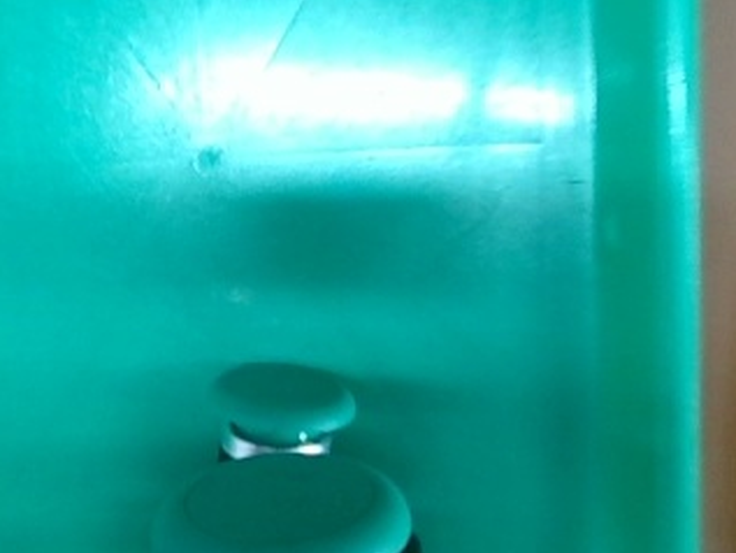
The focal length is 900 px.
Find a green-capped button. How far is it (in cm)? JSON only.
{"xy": [279, 528], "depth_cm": 13.5}
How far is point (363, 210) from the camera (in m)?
0.250
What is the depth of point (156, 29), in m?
0.244
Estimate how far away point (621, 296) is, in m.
0.246
